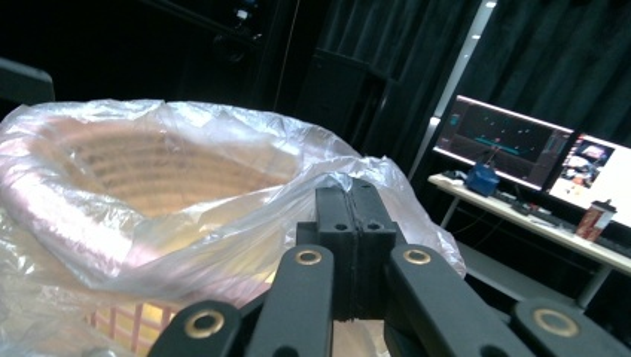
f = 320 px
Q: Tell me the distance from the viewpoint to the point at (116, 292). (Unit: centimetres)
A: 9.2 centimetres.
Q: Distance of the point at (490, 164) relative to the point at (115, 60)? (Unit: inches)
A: 72.1 inches.
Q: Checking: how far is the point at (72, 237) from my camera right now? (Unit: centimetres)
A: 10.1 centimetres.
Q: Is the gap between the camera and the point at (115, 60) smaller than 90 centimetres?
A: No.
